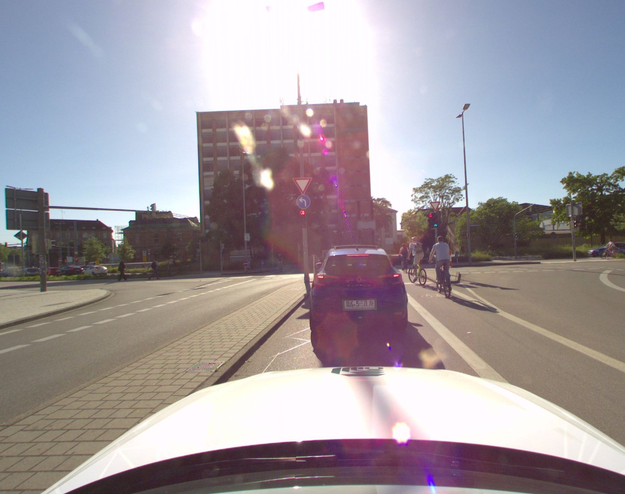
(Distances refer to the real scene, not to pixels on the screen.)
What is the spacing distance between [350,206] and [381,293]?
75140 mm

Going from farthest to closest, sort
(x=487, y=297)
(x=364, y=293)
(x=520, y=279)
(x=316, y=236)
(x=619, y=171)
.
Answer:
(x=316, y=236), (x=619, y=171), (x=520, y=279), (x=487, y=297), (x=364, y=293)

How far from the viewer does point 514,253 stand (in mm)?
40715

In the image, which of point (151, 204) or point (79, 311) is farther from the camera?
point (151, 204)

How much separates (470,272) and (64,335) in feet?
52.8

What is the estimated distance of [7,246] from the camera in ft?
212

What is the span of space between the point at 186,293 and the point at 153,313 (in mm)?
5263

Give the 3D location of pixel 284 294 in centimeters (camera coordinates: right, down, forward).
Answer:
(-80, 148, 1015)

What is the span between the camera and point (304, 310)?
315 inches

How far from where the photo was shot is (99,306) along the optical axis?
1234cm

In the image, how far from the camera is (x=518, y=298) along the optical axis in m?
8.32

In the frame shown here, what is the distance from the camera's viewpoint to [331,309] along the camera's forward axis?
5388mm

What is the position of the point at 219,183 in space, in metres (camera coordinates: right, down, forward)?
(-14.45, -10.03, 53.36)

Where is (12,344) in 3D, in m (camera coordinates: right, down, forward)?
(-5.73, 1.86, 7.00)

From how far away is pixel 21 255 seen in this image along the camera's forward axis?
157 ft

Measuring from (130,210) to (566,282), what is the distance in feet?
94.6

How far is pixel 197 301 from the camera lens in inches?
433

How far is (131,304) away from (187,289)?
431 centimetres

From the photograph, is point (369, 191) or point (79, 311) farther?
point (369, 191)

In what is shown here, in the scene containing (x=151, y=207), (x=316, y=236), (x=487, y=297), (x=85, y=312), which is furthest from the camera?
(x=316, y=236)

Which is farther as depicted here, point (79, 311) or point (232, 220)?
point (232, 220)

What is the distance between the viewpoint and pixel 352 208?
7911cm

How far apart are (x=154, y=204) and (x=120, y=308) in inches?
810
